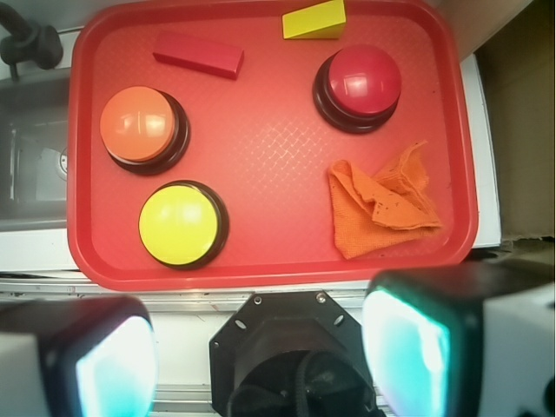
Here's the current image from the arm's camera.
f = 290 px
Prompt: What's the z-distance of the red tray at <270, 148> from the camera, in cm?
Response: 30.3 cm

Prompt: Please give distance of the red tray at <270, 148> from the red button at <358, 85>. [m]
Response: 0.104 m

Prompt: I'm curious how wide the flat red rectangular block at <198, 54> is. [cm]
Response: 3.4 cm

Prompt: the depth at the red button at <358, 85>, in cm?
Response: 26.7 cm

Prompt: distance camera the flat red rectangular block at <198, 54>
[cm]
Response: 29.7 cm

